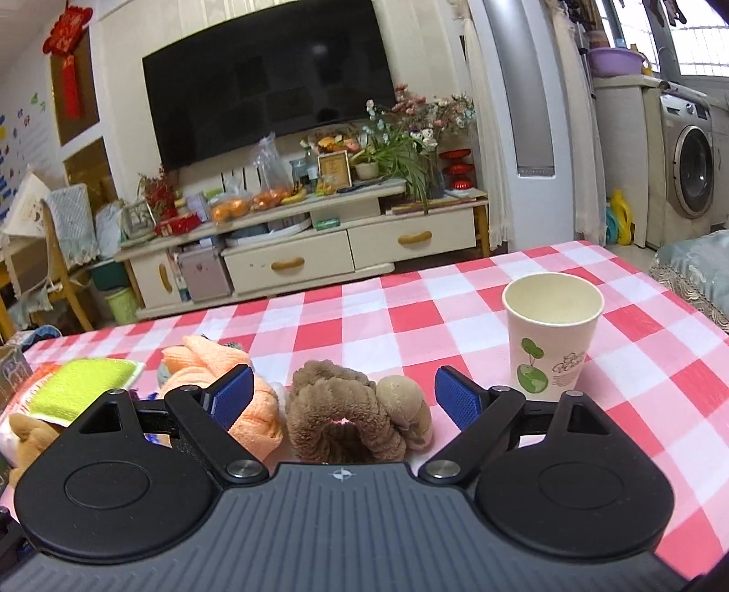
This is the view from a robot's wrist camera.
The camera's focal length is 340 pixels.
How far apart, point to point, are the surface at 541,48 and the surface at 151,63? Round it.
Approx. 6ft.
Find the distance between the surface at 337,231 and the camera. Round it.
Approx. 4ft.
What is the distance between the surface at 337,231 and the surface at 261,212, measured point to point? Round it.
Approx. 1ft.
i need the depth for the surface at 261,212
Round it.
Approx. 4ft.
